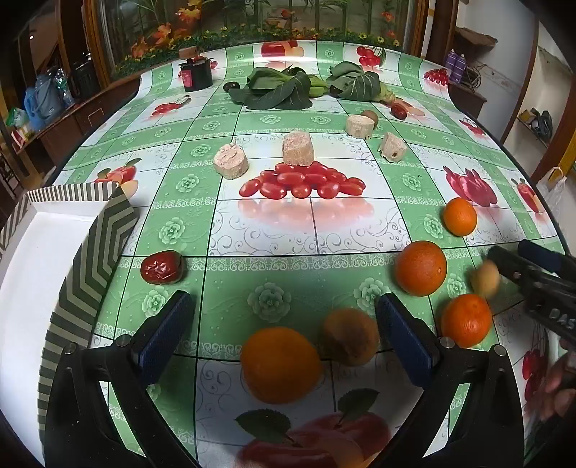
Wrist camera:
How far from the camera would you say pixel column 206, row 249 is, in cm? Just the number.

13.3

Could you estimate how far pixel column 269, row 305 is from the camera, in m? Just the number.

0.114

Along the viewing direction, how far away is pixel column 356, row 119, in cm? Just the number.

19.9

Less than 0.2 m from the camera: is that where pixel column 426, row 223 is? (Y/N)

Y

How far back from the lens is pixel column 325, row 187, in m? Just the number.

0.165

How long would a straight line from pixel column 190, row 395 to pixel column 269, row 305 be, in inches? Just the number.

2.6

